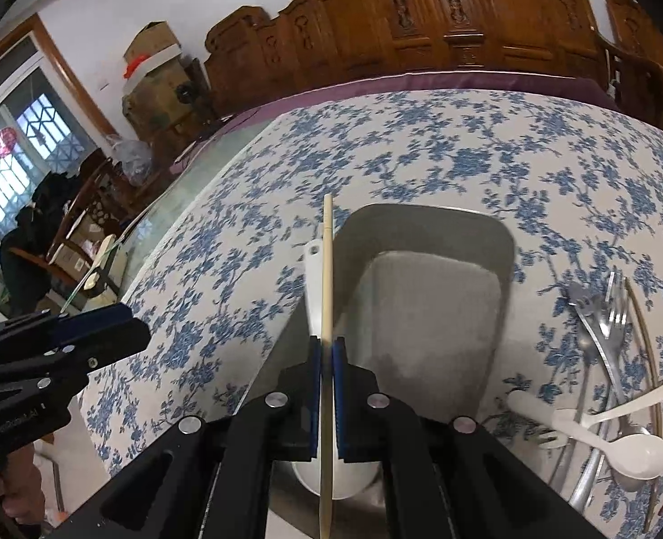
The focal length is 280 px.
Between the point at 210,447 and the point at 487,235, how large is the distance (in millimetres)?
190

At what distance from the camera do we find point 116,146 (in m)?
1.244

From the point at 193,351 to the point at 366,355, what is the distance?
0.185 meters

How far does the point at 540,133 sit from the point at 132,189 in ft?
5.833

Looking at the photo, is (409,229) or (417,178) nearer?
(409,229)

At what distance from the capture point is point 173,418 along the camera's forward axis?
0.214m

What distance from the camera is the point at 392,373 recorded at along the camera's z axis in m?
0.174

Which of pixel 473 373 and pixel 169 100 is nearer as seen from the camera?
pixel 473 373

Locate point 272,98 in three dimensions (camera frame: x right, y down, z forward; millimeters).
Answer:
(-327, -962, 1319)

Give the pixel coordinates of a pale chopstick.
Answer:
(327,263)

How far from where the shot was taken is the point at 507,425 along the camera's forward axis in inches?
4.90

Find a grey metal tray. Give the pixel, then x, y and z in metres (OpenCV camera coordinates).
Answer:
(499,245), at (0.112, -0.017, 0.160)

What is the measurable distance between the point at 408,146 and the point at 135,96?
1919mm

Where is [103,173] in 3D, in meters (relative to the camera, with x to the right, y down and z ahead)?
(-1.018, -0.445, 0.876)

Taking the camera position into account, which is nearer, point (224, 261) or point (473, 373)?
point (473, 373)

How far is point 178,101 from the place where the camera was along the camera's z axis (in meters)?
1.330

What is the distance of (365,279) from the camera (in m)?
0.230

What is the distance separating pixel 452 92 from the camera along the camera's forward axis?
16.01 inches

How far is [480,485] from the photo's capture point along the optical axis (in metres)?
0.043
